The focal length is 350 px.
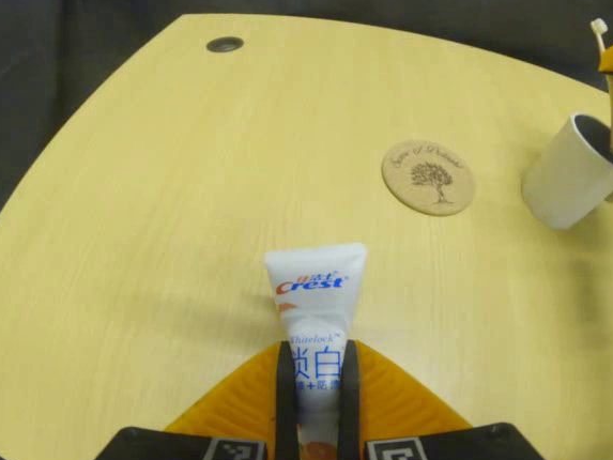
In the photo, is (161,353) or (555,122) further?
(555,122)

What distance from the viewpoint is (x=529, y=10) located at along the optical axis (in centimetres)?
49.0

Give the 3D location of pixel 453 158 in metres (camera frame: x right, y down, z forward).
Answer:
(0.177, -0.094, 0.374)

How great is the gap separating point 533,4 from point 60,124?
4.428ft

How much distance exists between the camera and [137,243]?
0.953ft

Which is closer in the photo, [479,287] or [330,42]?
[479,287]

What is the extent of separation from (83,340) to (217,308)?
0.436 ft

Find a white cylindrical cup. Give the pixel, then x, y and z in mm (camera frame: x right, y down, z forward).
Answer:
(573, 171), at (266, -58, 257)

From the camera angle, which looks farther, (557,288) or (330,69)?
(330,69)

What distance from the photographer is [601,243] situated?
309 mm

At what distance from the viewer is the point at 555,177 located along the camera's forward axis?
283mm

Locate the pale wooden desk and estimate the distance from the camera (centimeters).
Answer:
(149,258), 28.4 centimeters

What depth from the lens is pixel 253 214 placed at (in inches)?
12.44

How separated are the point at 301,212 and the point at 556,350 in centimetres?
30.2

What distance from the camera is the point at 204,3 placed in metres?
0.653

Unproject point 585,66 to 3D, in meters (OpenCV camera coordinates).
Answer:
(0.709, -0.444, 0.541)

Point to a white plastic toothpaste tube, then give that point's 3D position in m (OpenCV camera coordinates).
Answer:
(317,310), at (0.004, 0.040, 0.143)

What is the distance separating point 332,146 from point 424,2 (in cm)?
54.6

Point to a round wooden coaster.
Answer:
[428, 179]

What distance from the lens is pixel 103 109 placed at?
393mm

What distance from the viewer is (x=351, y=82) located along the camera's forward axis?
0.446 meters
